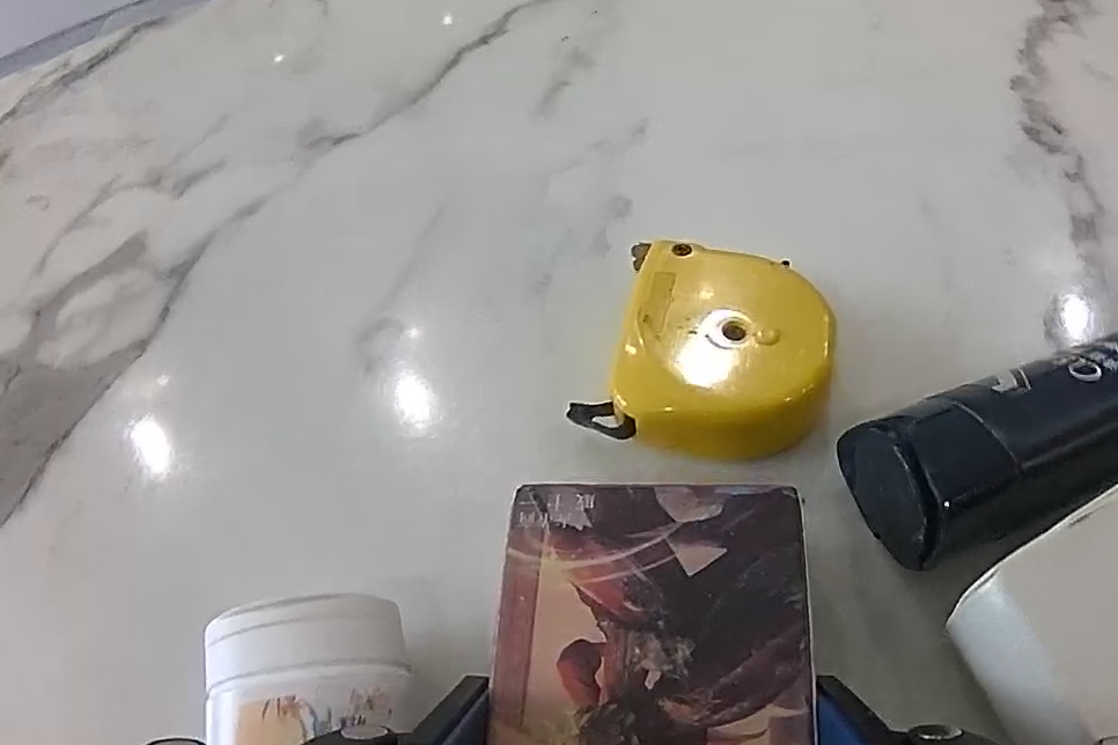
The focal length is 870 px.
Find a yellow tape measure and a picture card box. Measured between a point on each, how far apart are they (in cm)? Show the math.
Yellow tape measure: at (725, 367), depth ≈ 18.4 cm
Picture card box: at (655, 702), depth ≈ 13.1 cm
Difference across the image ≈ 6.1 cm
Depth difference = 18.4 - 13.1 = 5.3 cm
Total distance = √(difference across the image² + depth difference²) = √(6.1² + 5.3²) = 8.1 cm
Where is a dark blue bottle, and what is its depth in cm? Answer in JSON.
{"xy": [1083, 425], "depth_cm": 15.8}
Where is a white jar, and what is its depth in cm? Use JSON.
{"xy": [308, 644], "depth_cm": 14.4}
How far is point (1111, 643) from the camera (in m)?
0.134
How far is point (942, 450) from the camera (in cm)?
15.5
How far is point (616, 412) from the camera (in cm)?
18.9
